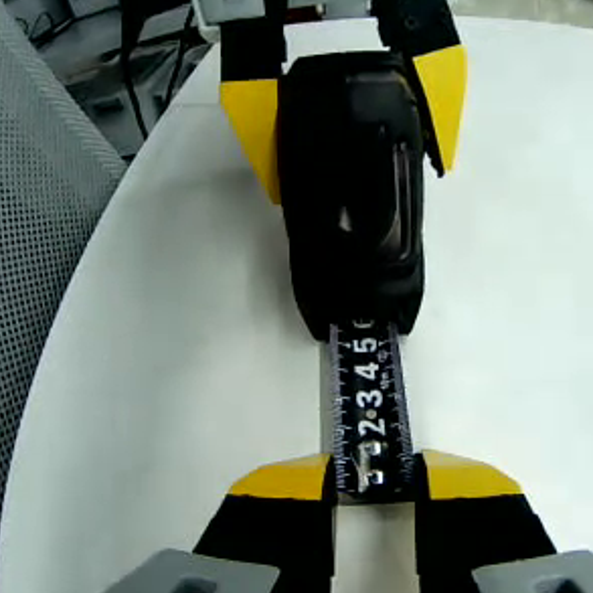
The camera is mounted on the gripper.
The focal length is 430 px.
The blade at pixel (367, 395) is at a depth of 13.0 cm.
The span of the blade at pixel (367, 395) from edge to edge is 2.3 cm.
